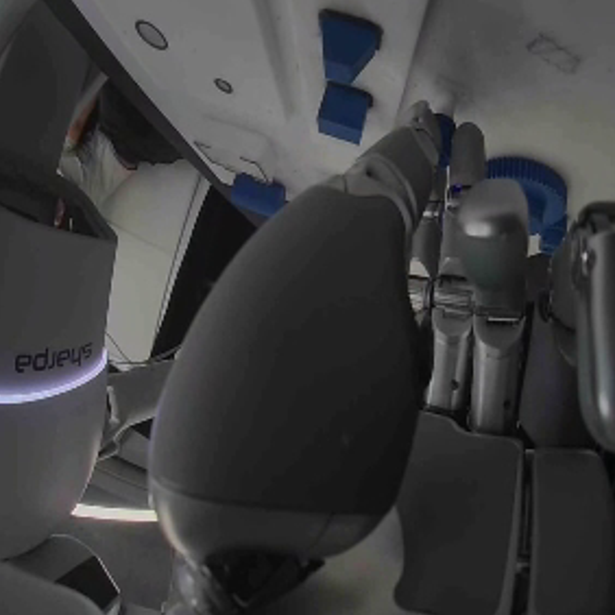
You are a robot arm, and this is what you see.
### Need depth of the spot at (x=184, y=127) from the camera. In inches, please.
10.9 in

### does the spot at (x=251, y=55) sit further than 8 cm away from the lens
yes

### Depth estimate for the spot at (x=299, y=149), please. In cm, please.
21.9 cm

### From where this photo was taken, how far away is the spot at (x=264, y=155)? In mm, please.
230 mm

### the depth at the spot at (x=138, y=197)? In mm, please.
1550 mm

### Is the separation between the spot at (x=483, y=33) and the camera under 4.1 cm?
no

